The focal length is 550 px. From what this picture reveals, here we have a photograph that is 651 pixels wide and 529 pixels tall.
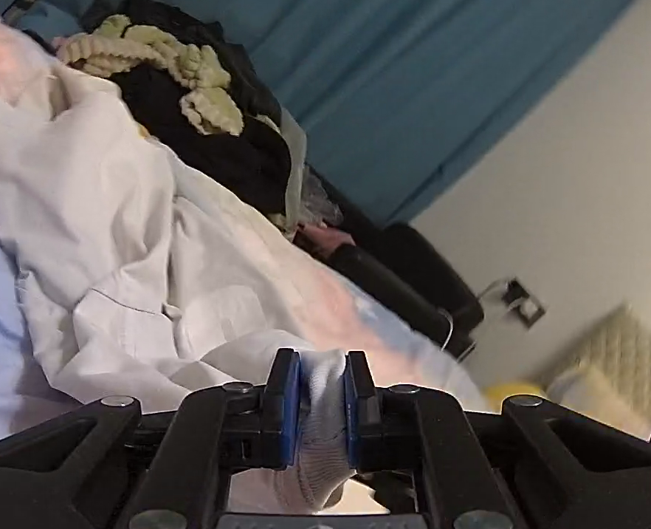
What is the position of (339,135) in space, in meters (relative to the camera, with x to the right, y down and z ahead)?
(0.051, -0.456, 1.930)

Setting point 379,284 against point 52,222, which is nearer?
point 52,222

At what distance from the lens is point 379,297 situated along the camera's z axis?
1383mm

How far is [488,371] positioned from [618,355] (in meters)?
0.48

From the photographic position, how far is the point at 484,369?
1772 mm

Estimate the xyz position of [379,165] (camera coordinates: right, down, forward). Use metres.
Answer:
(0.203, -0.375, 2.072)

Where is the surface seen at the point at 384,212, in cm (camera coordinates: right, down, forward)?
(23.7, -21.0, 222.9)

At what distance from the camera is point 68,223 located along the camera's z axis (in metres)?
0.32

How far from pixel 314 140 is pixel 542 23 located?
1.02 metres

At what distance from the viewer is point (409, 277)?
6.401ft

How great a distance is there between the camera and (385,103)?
6.252 ft

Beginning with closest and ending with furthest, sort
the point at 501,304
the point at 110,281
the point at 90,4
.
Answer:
the point at 110,281 < the point at 90,4 < the point at 501,304

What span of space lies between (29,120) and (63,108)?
0.04 meters

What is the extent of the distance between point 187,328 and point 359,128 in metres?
1.68

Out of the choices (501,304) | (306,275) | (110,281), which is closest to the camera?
(110,281)

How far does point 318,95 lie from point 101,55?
2.681 feet

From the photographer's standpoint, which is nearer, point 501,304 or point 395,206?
point 501,304

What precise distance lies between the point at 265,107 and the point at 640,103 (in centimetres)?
139.9

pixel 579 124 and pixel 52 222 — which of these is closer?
pixel 52 222

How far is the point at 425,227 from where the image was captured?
2.21m

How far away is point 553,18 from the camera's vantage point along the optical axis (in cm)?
190.3

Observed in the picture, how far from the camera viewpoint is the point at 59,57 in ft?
3.57

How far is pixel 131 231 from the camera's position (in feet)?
1.16
